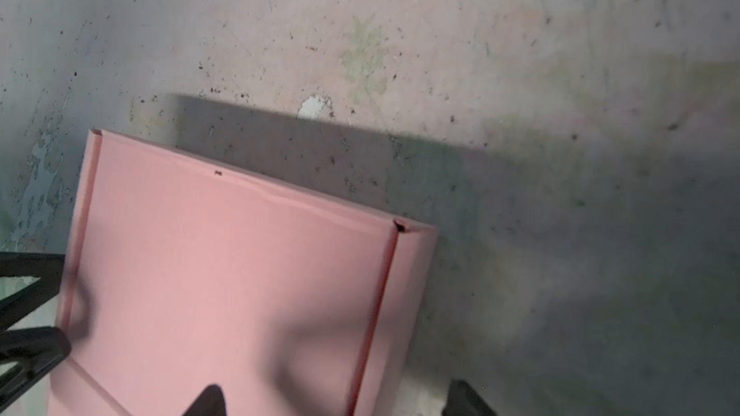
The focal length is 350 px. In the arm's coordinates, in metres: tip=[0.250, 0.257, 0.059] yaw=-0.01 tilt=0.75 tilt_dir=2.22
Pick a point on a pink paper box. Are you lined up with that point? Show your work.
Pink paper box: at (238, 281)
Spot straight below the gripper: (334, 396)
Offset right in the image ≈ -0.034 m
Offset up in the image ≈ 0.029 m
Image right, in the arm's axes = (cos(yaw), sin(yaw)) = (cos(-0.01), sin(-0.01)) = (1.000, -0.010)
Image up, in the arm's axes = (-sin(yaw), cos(yaw)) = (0.010, 1.000)
Move = offset right * image right + offset up * image up = -0.034 * (1.000, -0.010) + 0.029 * (0.010, 1.000) = (-0.034, 0.029) m
New position = tip + move = (0.250, 0.257) + (-0.034, 0.029) = (0.216, 0.286) m
Distance to move = sqrt((-0.034)^2 + 0.029^2) = 0.045 m
Lined up (within 0.02 m)? 0.045 >= 0.02, so no
